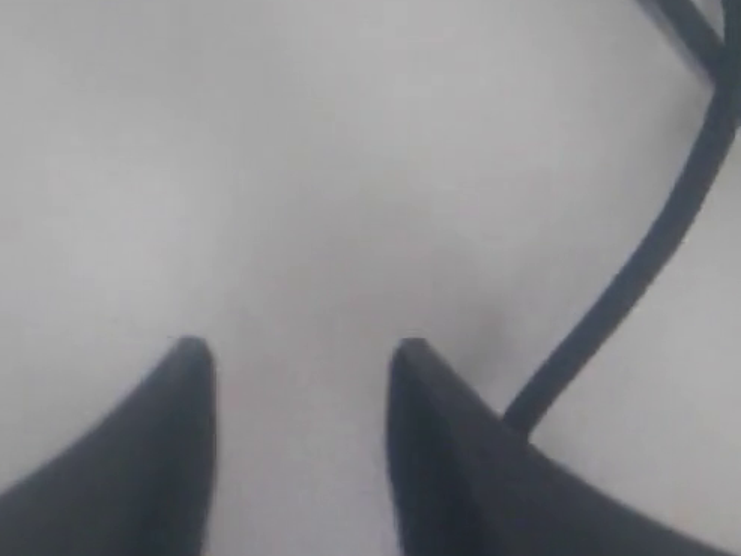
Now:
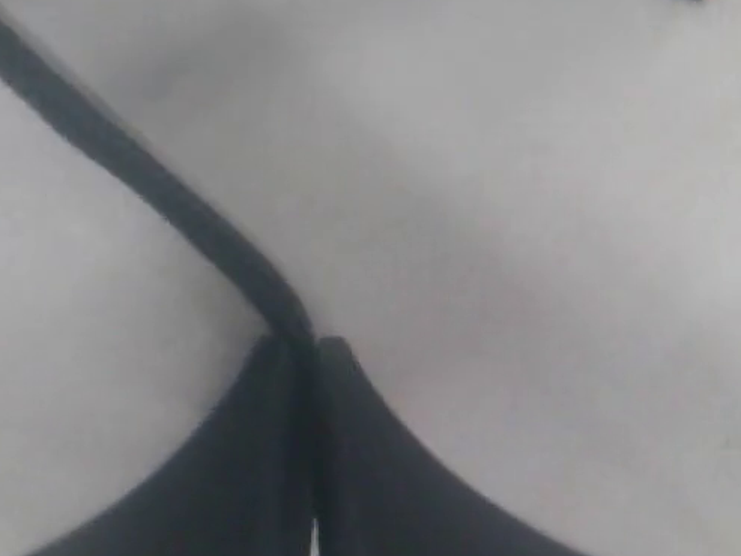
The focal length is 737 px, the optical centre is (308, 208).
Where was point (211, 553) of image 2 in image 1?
on the gripper
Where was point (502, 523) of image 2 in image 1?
on the gripper
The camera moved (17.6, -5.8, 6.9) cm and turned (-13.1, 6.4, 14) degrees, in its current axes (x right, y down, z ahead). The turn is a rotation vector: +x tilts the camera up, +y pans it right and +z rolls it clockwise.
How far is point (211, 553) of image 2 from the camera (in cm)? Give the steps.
Same point in image 1: it moves with the camera, so can't triangulate
Depth by eye ≈ 5.8 cm
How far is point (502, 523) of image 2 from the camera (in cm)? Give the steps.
Same point in image 1: it moves with the camera, so can't triangulate
Depth by eye ≈ 6.5 cm
